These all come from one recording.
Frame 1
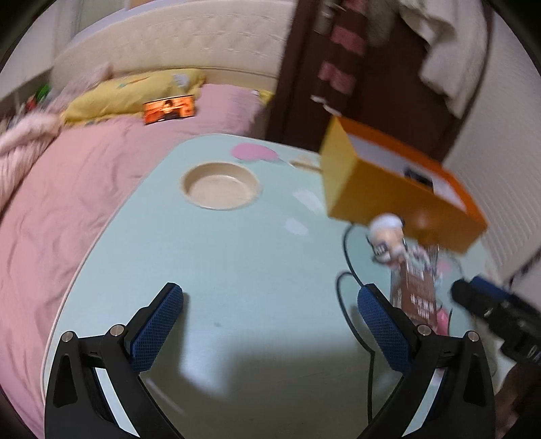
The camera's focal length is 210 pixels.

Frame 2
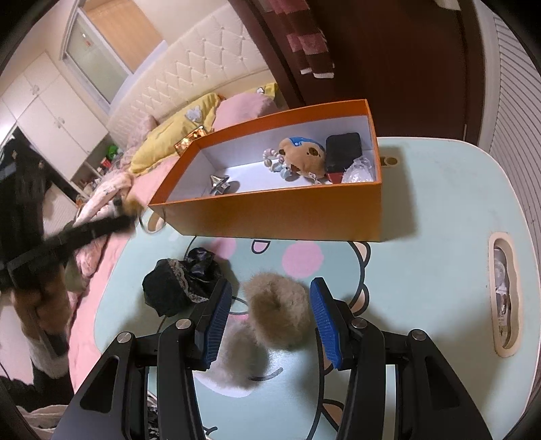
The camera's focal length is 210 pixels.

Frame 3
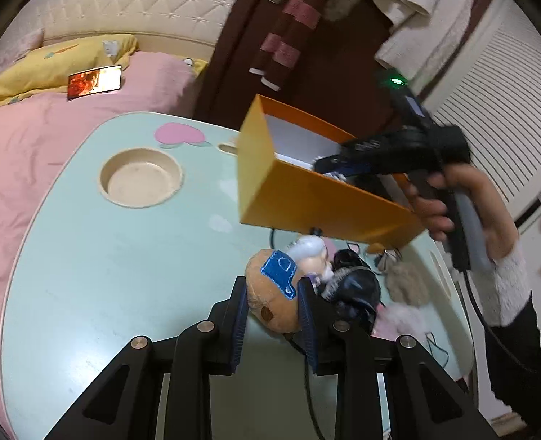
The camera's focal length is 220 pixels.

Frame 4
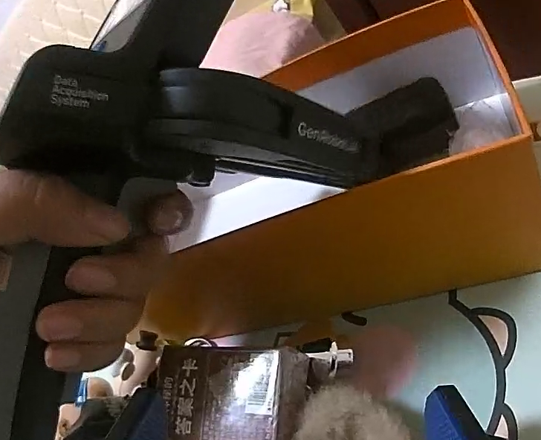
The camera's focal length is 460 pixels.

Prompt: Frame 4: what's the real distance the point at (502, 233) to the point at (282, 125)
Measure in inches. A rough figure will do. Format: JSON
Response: {"answer_in": 3}

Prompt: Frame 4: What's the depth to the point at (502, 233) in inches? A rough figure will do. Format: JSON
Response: {"answer_in": 6}

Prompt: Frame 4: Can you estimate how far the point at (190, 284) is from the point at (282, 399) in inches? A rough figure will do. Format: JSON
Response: {"answer_in": 3}

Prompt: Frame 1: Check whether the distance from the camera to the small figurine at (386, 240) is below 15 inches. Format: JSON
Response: {"answer": true}

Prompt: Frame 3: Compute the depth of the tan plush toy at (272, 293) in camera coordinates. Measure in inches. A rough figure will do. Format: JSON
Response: {"answer_in": 4}

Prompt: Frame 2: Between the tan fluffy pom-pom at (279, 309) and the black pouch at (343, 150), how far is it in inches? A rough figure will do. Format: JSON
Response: {"answer_in": 6}

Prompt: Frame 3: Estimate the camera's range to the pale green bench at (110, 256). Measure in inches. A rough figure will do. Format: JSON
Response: {"answer_in": 5}

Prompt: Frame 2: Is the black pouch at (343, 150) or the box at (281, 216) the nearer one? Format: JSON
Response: {"answer": "box"}

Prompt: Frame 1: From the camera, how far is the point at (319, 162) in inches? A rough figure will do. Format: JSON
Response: {"answer_in": 10}

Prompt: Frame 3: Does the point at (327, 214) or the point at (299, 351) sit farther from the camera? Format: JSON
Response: {"answer": "point at (327, 214)"}

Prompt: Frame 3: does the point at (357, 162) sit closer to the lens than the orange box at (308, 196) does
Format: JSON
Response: {"answer": false}

